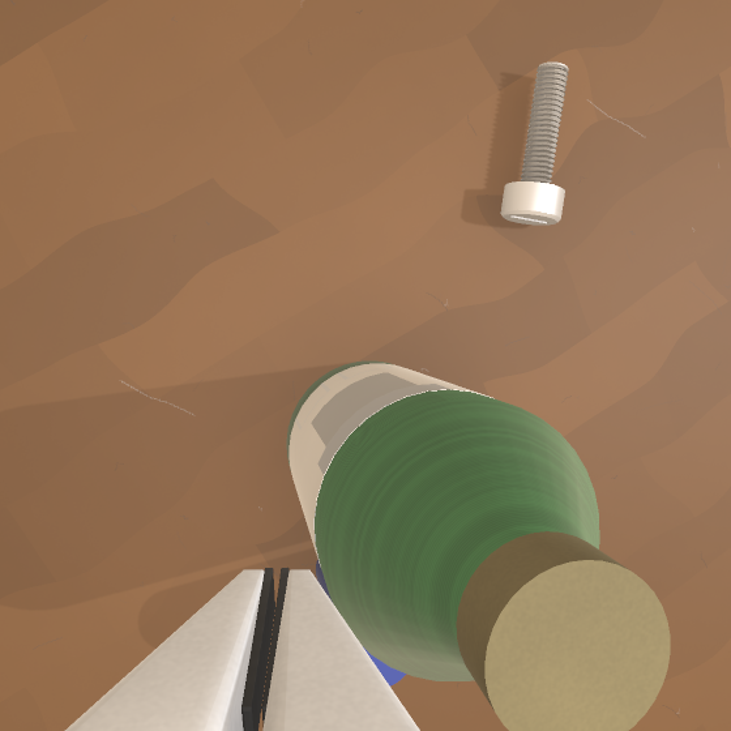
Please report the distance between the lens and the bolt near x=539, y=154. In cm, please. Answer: 25.1cm
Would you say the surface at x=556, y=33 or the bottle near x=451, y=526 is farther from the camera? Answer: the surface at x=556, y=33
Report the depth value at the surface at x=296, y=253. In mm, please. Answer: 253mm
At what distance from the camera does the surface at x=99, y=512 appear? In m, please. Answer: 0.247m
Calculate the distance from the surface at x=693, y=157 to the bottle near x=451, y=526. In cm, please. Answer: 23.2cm
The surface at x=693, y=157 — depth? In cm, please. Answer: 28.0cm
